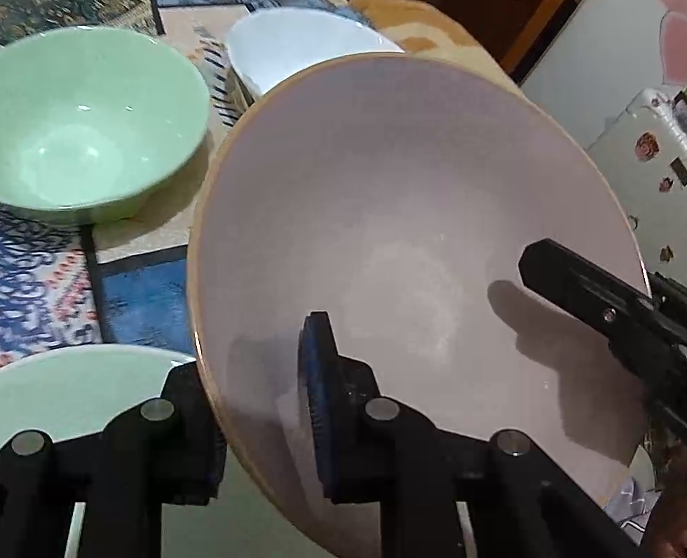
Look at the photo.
**Question:** Tell me the distance from the camera to the green plate at (19, 418). Roughly is fine.
**Answer:** 12cm

**Question:** distance camera the green bowl at (76, 131)
Roughly is fine.
**Answer:** 21cm

**Question:** Point (106, 351) and point (129, 172): which of them is farther from the lens?
**Answer:** point (129, 172)

**Question:** Answer this for the image: point (408, 188) closer to the camera than point (622, 151)? (yes/no)
**Answer:** yes

**Question:** Estimate the real-world distance between the pink bowl at (411, 243) and the green plate at (19, 418). Roughly is fine.
**Answer:** 16cm

**Question:** I want to know how far the green bowl at (76, 131) is from point (408, 188). Roughly is fine.
**Answer:** 20cm

